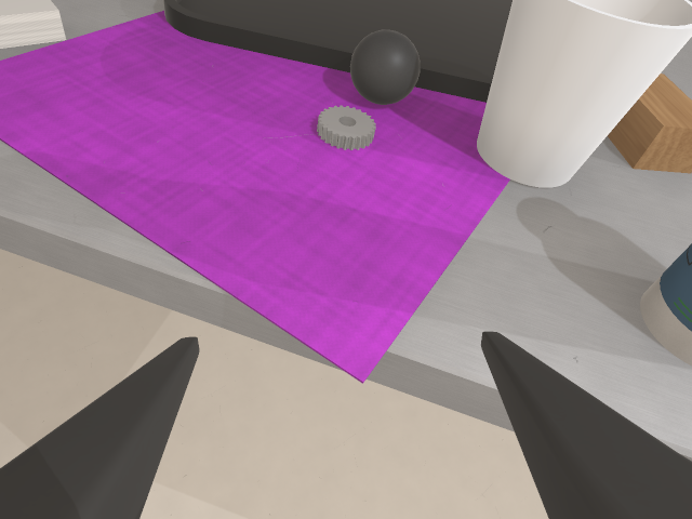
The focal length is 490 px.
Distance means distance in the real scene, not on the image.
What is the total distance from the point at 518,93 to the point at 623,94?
0.047 m

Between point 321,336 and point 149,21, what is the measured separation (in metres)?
0.277

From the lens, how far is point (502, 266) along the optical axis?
0.765 ft

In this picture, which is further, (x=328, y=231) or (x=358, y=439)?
(x=358, y=439)

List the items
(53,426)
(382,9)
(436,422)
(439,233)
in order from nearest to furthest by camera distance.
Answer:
(439,233) → (382,9) → (53,426) → (436,422)

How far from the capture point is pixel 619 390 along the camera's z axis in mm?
196

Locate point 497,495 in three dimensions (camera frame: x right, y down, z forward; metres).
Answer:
(0.323, 0.502, 1.045)

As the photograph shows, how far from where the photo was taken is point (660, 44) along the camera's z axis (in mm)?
210

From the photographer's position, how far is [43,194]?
0.217 m

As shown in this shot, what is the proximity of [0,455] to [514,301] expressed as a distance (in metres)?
1.092

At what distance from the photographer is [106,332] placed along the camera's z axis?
115.3cm

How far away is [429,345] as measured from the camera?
196 mm

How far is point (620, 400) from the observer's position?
193 millimetres

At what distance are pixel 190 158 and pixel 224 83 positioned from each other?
7.7 cm

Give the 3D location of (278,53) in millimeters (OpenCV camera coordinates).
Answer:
(-46, -139, 333)

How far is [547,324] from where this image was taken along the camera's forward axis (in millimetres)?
213

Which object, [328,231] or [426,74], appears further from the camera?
[426,74]
